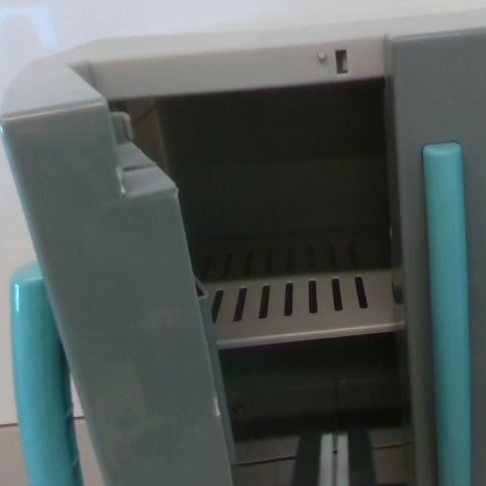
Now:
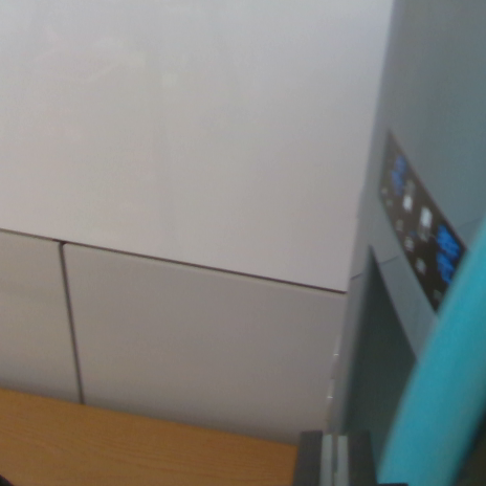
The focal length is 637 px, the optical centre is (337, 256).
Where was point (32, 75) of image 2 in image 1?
out of view
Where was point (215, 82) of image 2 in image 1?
[2, 256]
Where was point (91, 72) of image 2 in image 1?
out of view
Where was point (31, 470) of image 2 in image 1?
out of view
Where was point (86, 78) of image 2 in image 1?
out of view
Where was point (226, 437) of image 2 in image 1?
out of view
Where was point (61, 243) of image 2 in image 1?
out of view
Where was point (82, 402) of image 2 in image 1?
out of view
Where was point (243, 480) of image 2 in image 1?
out of view
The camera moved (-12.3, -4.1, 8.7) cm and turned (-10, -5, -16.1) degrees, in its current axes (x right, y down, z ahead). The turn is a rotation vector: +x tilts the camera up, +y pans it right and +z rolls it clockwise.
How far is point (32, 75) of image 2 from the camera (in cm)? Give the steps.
In image 1: out of view, so can't triangulate
Depth ~ 47.3 cm
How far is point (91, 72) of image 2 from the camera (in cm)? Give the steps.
In image 1: out of view, so can't triangulate
Depth ~ 46.9 cm
